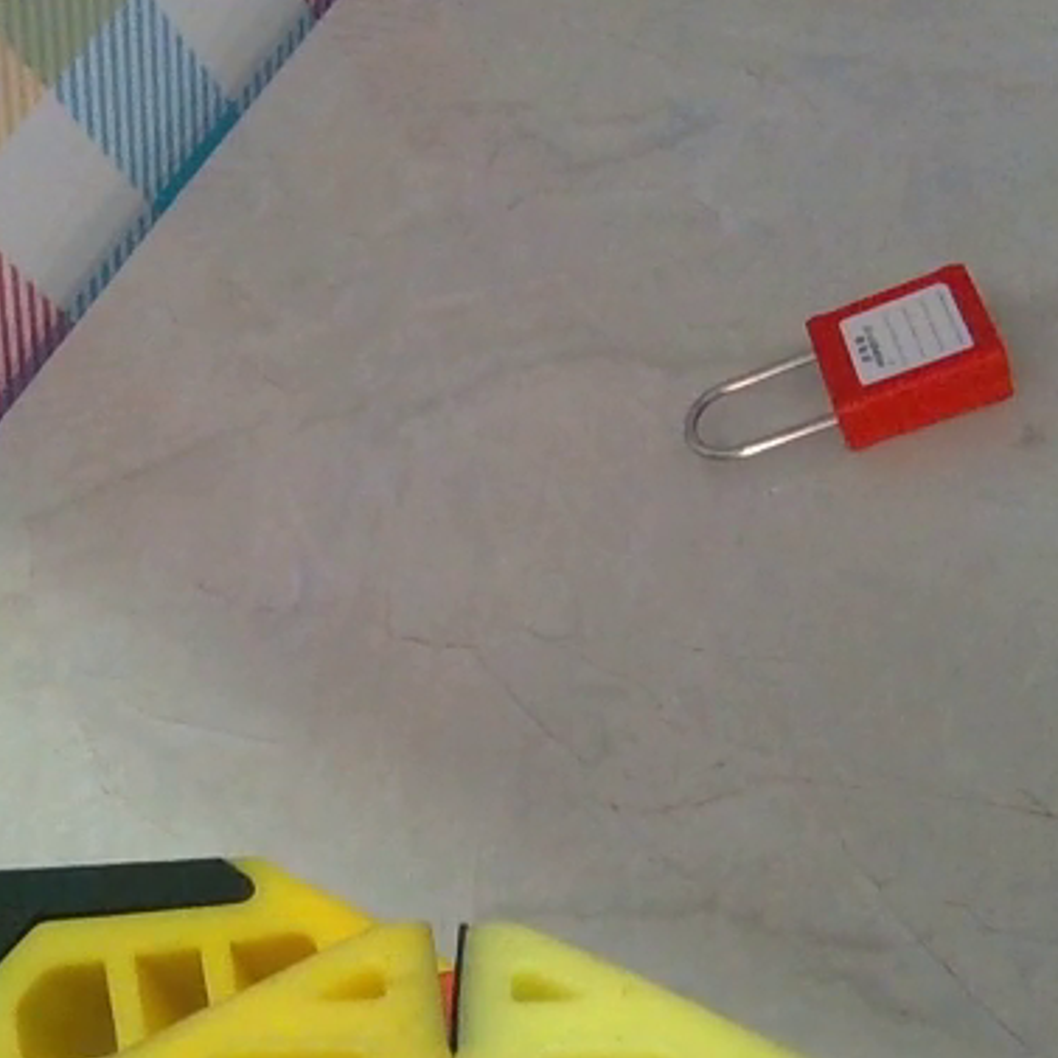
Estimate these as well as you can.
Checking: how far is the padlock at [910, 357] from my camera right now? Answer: Roughly 0.300 m from the viewpoint.
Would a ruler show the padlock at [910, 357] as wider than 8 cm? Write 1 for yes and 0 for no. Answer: 0
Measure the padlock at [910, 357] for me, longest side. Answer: About 0.092 m.
